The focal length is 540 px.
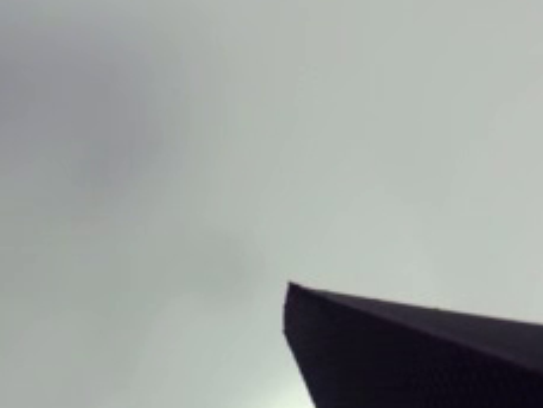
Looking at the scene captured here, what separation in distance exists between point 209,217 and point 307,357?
0.308 feet

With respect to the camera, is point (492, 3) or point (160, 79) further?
point (492, 3)

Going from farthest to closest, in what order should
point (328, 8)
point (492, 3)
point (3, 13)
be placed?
point (492, 3), point (328, 8), point (3, 13)

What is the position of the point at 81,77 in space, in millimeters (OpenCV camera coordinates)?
(-65, -45, 176)

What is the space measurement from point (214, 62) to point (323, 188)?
6.0 cm

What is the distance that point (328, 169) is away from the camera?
0.20 meters

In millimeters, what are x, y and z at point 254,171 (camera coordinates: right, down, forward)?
(-6, -11, 192)

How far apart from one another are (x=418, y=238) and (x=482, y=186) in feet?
0.12

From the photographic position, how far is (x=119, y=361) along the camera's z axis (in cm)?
18.1

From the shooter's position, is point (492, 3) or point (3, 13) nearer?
point (3, 13)

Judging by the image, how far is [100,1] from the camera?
0.18 m

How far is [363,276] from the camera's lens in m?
0.20

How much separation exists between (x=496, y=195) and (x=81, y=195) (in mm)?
169

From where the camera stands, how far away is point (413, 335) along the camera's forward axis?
0.232 ft

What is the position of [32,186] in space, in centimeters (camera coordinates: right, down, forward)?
(-8.2, -0.6, 17.3)

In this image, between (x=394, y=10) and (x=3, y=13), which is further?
(x=394, y=10)

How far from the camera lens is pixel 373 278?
0.20 metres

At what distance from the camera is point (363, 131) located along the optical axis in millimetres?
203

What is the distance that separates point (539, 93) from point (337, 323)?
0.19 m

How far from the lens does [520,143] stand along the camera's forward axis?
0.22 meters

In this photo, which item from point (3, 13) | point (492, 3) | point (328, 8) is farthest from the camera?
point (492, 3)

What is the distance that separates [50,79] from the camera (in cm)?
17.4
